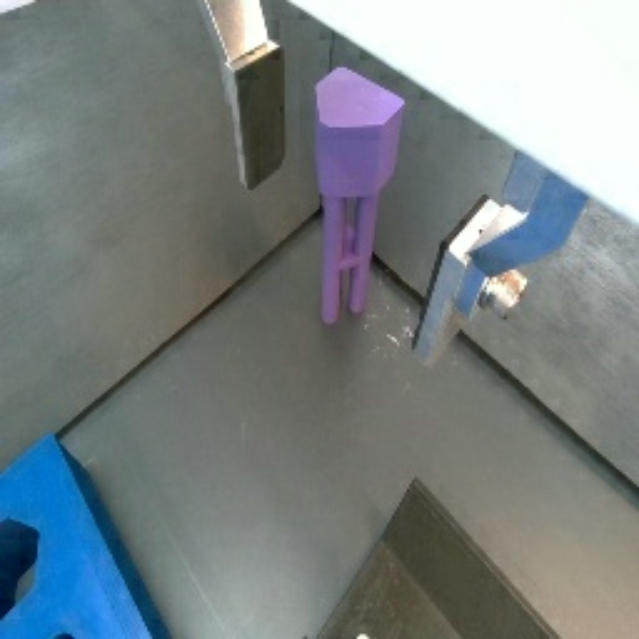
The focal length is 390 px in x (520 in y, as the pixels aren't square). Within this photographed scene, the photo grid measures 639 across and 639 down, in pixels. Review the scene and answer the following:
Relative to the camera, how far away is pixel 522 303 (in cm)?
31.0

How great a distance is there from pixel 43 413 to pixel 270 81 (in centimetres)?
26.2

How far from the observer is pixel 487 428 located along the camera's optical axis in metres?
0.305

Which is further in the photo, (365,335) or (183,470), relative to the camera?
(365,335)

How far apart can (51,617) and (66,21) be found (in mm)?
299

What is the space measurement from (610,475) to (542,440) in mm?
48

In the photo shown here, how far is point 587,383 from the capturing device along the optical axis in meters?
0.287

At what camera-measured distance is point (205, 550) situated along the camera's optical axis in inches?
10.36

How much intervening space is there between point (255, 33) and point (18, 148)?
0.238 metres

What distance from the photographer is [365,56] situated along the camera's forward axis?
1.283 ft

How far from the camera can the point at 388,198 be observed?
1.212 feet

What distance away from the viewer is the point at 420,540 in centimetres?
24.7

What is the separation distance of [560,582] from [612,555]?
0.042 meters

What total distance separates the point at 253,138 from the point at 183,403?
0.689 ft

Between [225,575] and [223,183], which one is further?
[223,183]

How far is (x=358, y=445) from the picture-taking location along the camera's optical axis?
29.8 cm

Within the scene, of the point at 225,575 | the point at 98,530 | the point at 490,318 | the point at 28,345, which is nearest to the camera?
the point at 98,530

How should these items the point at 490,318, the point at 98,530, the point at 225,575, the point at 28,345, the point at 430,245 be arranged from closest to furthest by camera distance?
the point at 98,530, the point at 225,575, the point at 28,345, the point at 490,318, the point at 430,245

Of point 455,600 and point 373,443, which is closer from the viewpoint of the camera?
point 455,600

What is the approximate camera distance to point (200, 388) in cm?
32.0

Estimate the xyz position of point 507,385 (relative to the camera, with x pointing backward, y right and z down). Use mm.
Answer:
(-322, 162, 39)

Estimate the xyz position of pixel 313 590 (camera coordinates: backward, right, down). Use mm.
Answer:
(-252, 1, 130)

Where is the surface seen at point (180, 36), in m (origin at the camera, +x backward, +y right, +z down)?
(-0.329, -0.111, -0.182)
